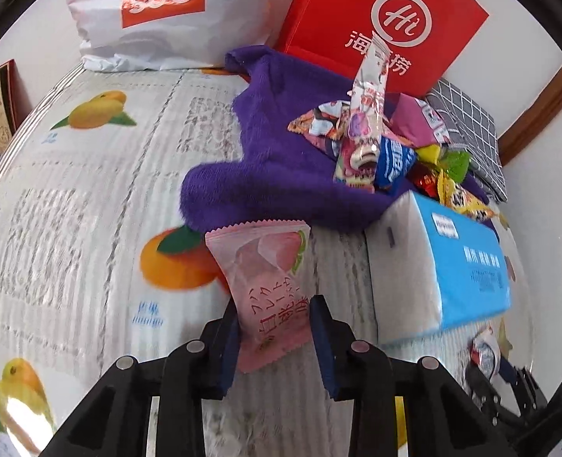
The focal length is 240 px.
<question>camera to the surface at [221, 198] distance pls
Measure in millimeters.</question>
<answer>128 mm</answer>
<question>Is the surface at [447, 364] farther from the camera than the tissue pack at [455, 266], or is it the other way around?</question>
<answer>the surface at [447, 364]</answer>
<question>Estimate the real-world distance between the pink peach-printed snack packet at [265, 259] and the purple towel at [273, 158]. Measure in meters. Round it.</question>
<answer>0.06 m</answer>
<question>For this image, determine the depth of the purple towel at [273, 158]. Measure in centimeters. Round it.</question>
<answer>13 cm</answer>
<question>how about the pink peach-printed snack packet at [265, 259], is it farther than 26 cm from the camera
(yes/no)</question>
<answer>no</answer>
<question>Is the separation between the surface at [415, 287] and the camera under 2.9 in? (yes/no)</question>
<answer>no</answer>
